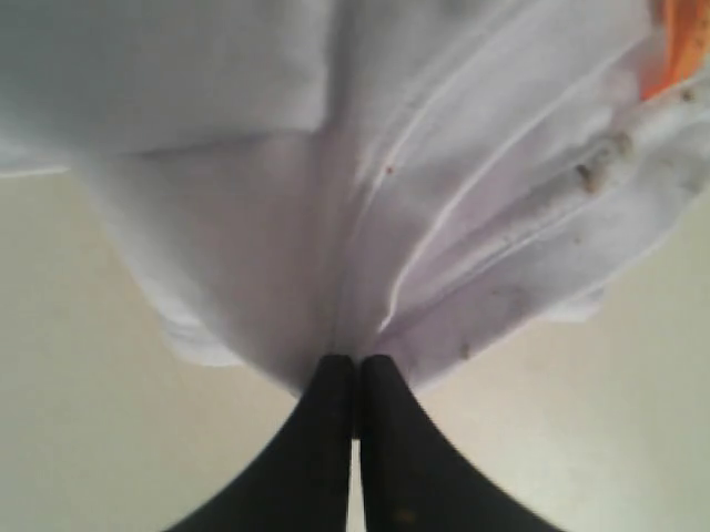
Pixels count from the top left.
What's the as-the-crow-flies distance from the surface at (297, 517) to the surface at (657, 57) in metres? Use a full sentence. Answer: The distance separating the surface at (297, 517) and the surface at (657, 57) is roughly 0.183 m.
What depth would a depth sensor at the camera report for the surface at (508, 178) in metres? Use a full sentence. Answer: Measured from the camera, the surface at (508, 178) is 0.173 m away.
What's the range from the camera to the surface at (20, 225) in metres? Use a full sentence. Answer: The surface at (20, 225) has a depth from the camera of 0.160 m.
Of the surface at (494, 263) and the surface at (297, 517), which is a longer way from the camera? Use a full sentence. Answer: Comparing the surface at (297, 517) and the surface at (494, 263), the more distant object is the surface at (494, 263).
